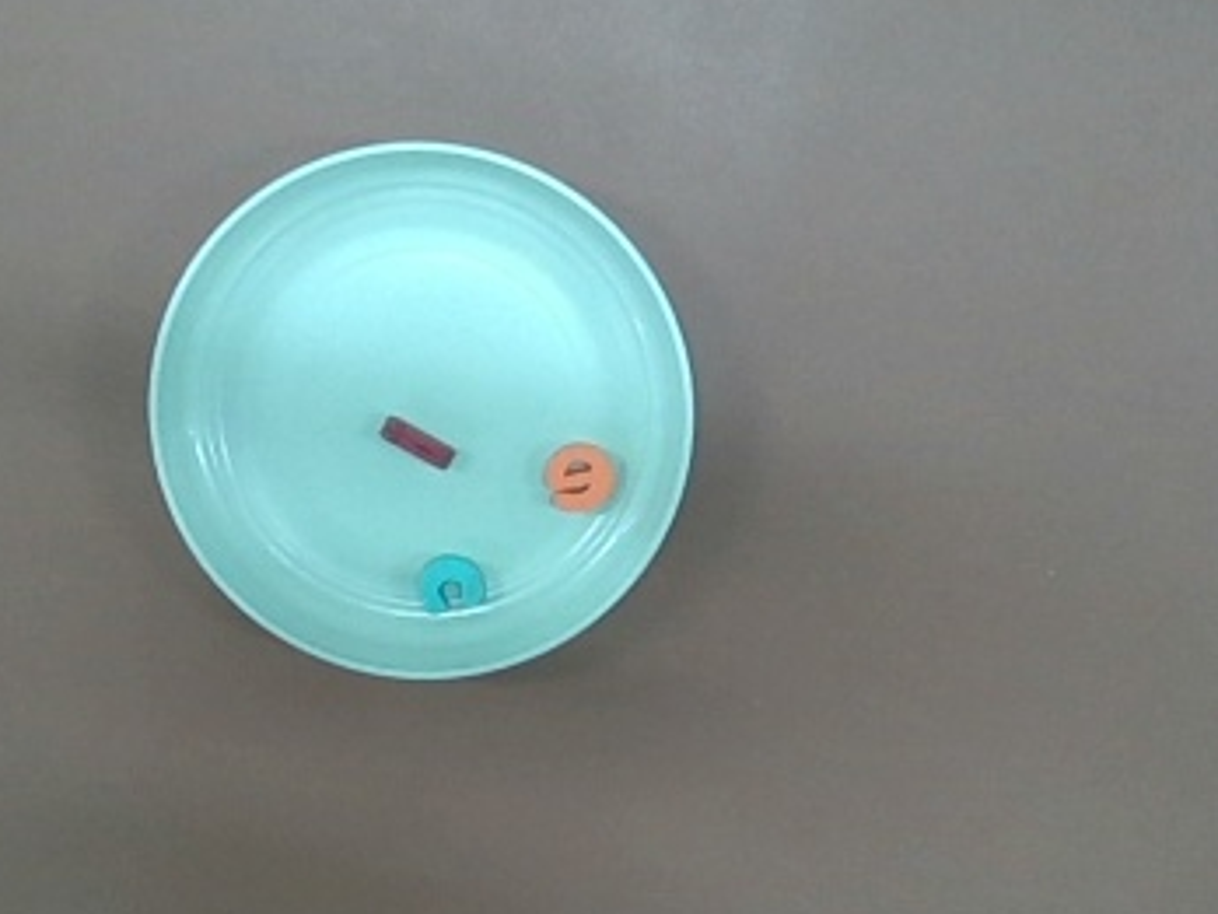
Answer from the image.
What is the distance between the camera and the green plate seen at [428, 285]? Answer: 50.0 centimetres
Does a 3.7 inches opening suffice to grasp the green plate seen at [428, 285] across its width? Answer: No
